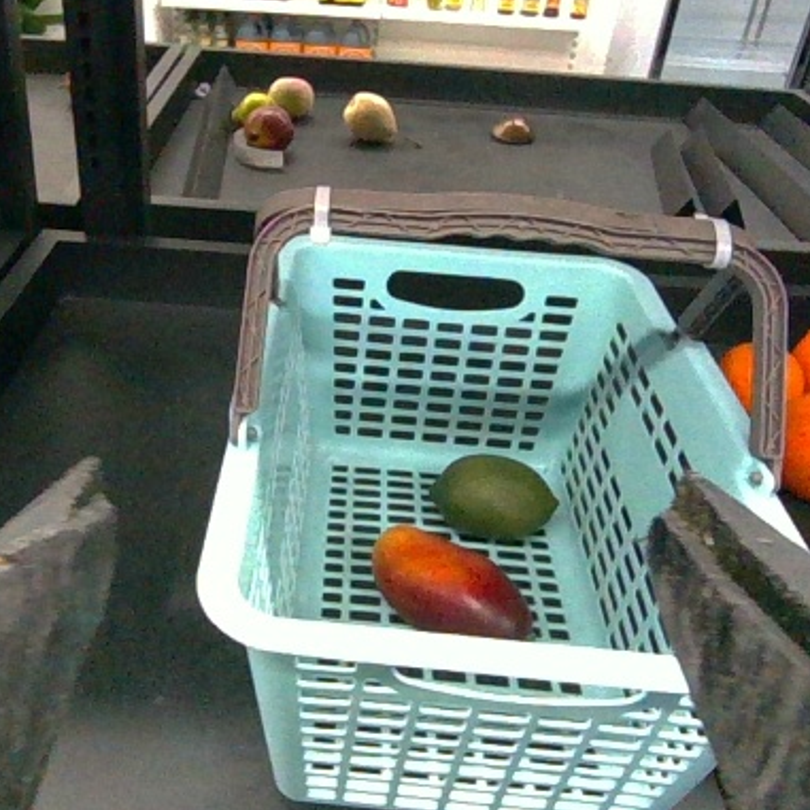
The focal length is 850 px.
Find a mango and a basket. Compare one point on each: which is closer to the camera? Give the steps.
Mango: at (449, 581), depth ≈ 52.6 cm
Basket: at (485, 496), depth ≈ 59.6 cm
Depths: 52.6 < 59.6
Answer: mango
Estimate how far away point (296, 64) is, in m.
1.698
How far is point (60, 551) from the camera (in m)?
0.085
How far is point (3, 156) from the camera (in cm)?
91.4
